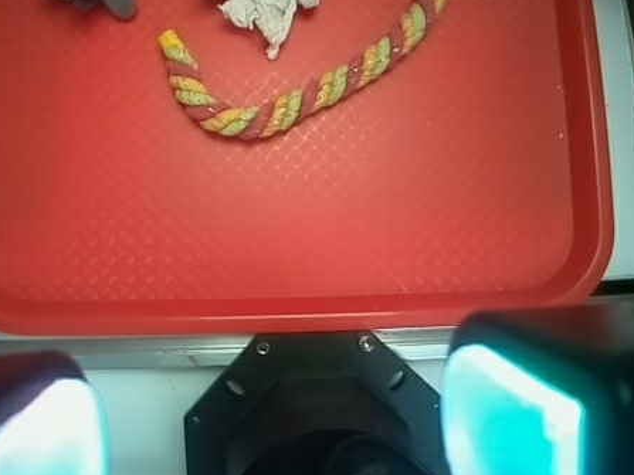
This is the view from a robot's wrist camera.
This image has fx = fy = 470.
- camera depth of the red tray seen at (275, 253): 27.9 centimetres
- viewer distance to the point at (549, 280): 29.5 centimetres
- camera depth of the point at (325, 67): 28.2 centimetres
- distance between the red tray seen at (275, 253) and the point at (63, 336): 13.6 centimetres
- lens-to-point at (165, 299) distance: 27.4 centimetres
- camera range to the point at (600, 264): 28.8 centimetres
